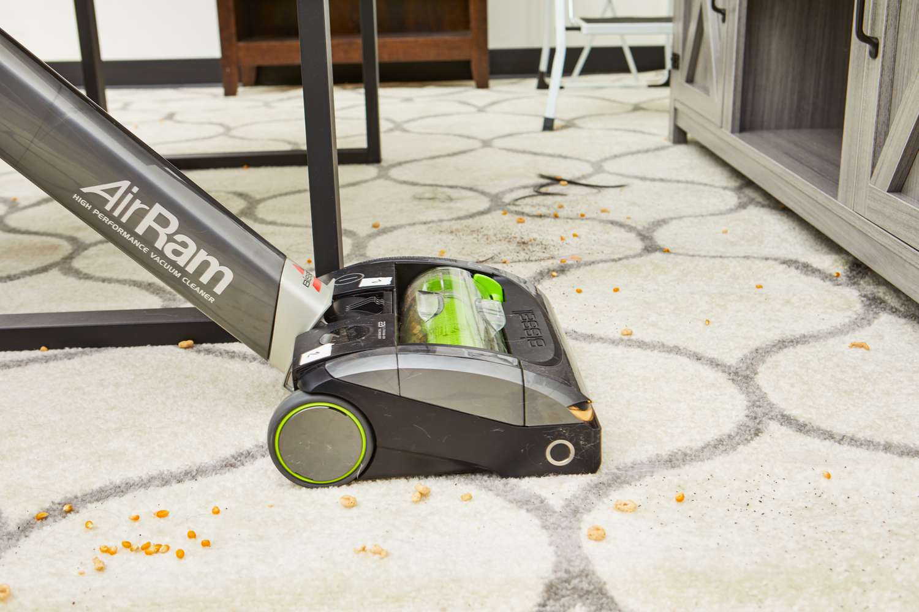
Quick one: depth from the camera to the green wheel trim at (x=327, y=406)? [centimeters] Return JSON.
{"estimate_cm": 97.6}
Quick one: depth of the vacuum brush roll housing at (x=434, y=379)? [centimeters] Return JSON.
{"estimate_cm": 98.0}
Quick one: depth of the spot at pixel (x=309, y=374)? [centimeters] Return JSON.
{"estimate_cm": 98.3}
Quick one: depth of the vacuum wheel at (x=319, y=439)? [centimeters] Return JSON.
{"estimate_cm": 99.1}
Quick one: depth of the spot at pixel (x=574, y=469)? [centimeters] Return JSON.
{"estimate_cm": 101.5}
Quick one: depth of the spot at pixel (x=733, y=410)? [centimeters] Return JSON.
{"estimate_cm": 111.8}
